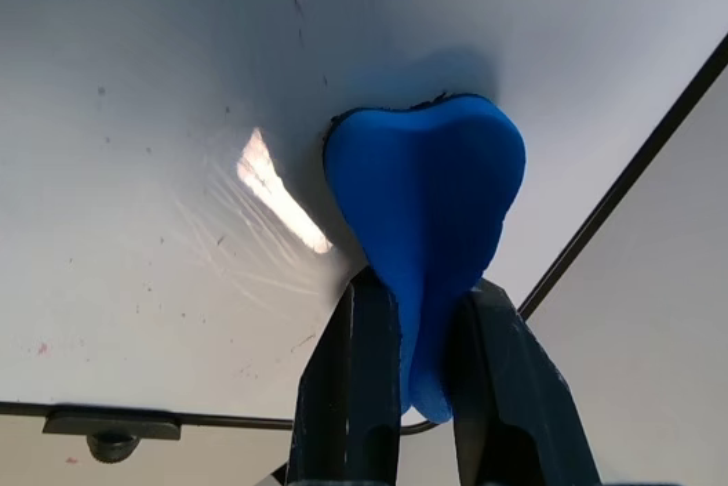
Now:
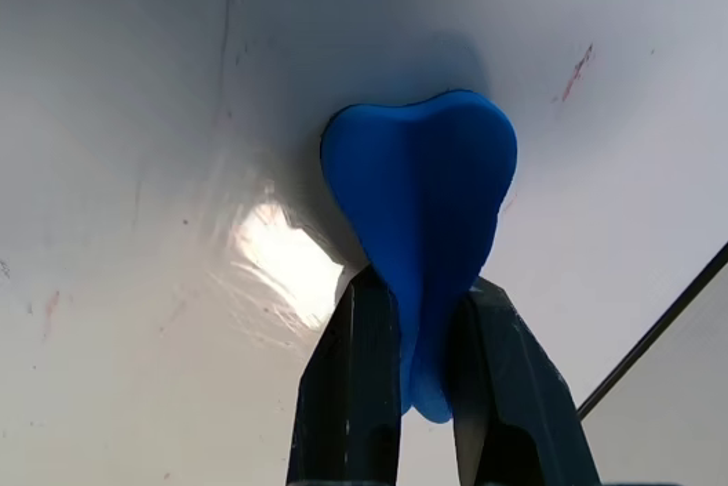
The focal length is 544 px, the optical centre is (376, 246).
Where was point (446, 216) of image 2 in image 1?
moved
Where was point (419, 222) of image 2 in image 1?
moved
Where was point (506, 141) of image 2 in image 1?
on the gripper
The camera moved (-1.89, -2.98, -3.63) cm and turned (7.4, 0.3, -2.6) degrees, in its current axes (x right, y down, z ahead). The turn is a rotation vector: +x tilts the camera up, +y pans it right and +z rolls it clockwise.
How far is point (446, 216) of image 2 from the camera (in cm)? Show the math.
Same point in image 1: it moved, so can't triangulate
Depth by eye: about 10.4 cm
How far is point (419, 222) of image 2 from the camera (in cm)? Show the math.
Same point in image 1: it moved, so can't triangulate
Depth by eye: about 10.5 cm
